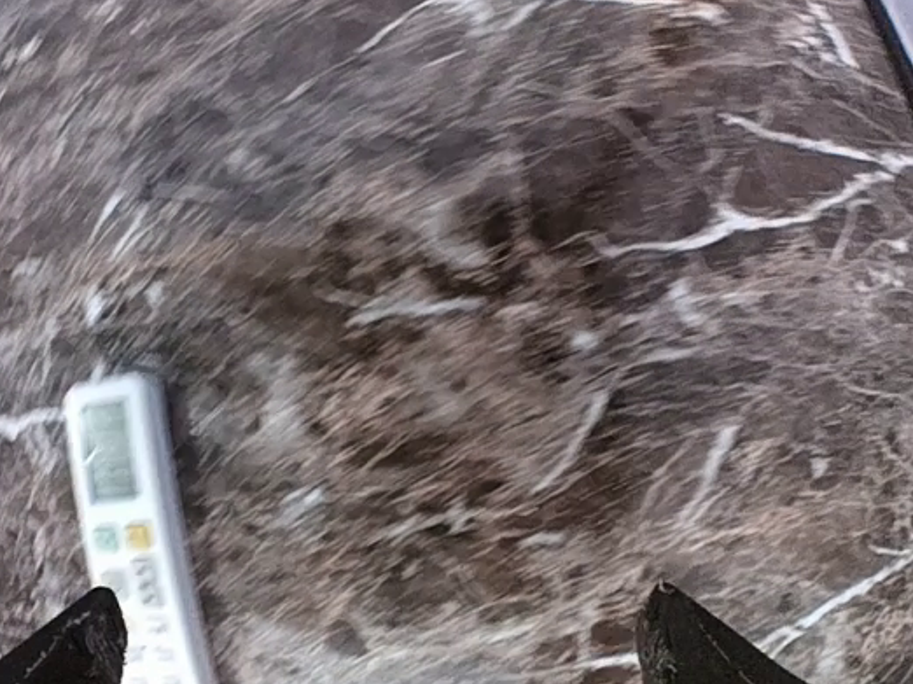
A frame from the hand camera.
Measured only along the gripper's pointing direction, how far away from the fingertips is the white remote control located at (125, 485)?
9.5 cm
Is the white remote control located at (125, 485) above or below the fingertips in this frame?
above
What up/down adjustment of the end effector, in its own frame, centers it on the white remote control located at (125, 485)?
5.3 cm down
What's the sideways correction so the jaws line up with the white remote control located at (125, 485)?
9.4 cm to the left
